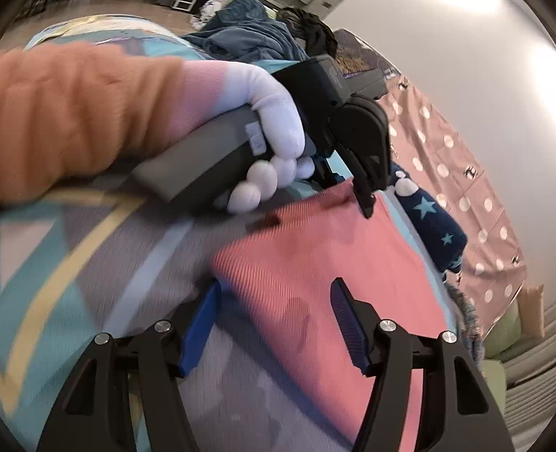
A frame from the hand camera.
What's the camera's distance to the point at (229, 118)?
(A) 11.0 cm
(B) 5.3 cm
A

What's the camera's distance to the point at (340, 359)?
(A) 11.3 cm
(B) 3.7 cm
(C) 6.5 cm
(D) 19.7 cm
A

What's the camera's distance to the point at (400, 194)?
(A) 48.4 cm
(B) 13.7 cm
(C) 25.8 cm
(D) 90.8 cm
A

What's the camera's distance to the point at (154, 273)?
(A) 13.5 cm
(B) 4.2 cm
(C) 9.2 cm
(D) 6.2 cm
C

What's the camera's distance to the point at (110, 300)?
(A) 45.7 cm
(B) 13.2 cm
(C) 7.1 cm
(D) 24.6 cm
C

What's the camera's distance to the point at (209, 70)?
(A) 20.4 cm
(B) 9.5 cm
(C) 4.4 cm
B

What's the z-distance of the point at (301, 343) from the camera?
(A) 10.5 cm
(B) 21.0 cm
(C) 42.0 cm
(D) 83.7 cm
A

